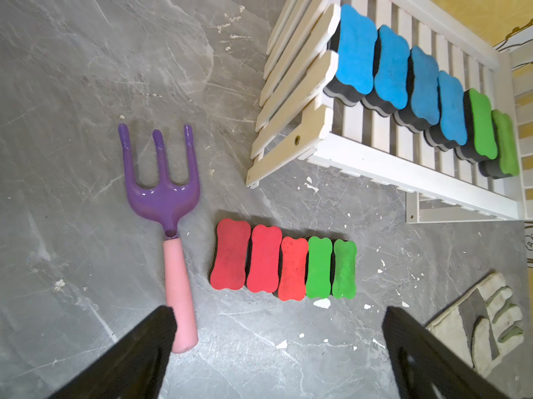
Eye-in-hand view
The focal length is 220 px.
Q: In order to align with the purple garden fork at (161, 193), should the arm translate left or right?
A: left
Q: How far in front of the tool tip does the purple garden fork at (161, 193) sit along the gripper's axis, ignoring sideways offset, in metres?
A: 0.152m
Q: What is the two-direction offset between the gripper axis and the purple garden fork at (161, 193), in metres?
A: 0.122m to the left, then 0.020m down
